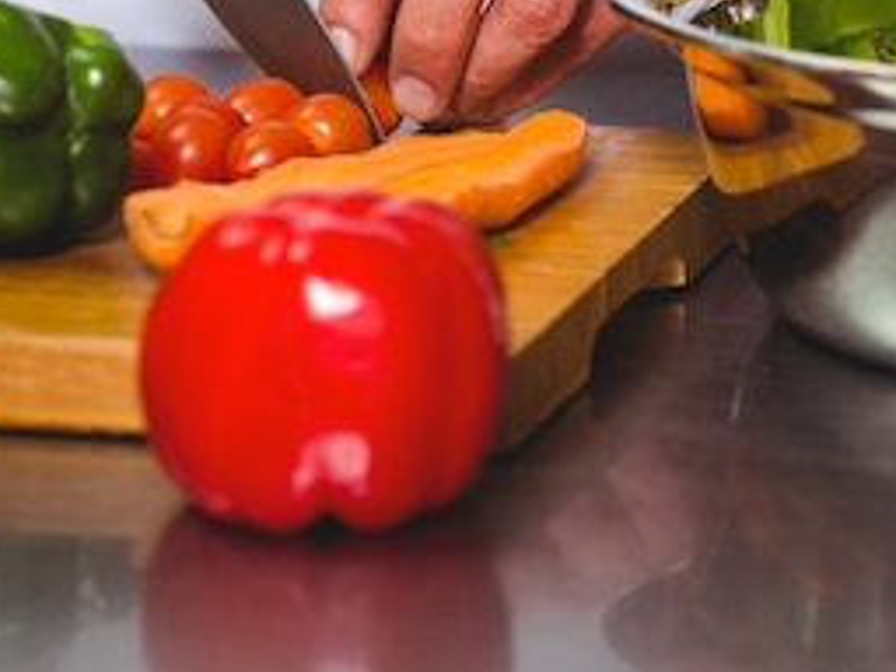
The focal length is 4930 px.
Question: closer one? the red bell pepper near (327,362) / the sliced carrot near (386,166)
Answer: The red bell pepper is the nearer one.

Question: I need the width of the red bell pepper near (327,362). Measure in metres.
Answer: 0.09 m wide.

